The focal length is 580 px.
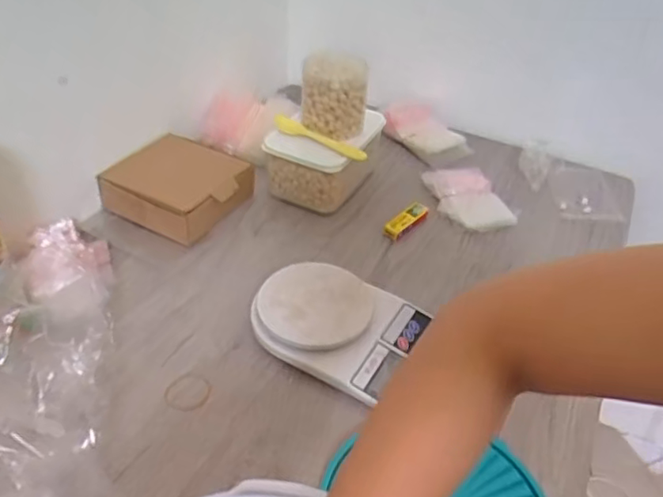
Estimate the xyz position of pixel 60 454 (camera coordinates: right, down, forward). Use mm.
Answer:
(-222, 169, 473)

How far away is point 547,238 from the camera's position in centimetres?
86.0

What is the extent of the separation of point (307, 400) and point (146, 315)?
234mm

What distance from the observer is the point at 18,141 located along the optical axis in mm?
977

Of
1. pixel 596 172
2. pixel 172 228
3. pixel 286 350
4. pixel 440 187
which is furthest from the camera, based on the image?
pixel 596 172

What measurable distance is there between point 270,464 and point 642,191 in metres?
0.750

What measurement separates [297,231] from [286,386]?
28.3 centimetres

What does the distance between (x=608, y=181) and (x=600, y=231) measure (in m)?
0.165

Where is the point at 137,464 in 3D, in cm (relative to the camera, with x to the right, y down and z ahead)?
(-18.2, 20.2, 54.2)

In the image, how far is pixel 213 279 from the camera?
74.2 cm

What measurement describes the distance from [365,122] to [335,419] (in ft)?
1.531

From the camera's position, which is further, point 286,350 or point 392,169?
point 392,169

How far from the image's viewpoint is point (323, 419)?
59.9 centimetres

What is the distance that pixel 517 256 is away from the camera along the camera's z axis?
823 millimetres

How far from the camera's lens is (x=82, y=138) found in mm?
1022

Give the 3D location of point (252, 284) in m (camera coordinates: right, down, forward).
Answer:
(-0.103, 0.047, 0.757)

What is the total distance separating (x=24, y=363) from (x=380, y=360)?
0.347 m

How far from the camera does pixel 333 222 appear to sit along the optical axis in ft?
2.826

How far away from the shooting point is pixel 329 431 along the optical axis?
589mm

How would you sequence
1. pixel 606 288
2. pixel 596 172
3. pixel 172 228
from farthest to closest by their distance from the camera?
pixel 596 172 > pixel 172 228 > pixel 606 288

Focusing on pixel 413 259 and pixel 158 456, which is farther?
pixel 413 259

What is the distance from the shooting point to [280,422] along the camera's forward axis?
1.951ft

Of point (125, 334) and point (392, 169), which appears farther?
point (392, 169)
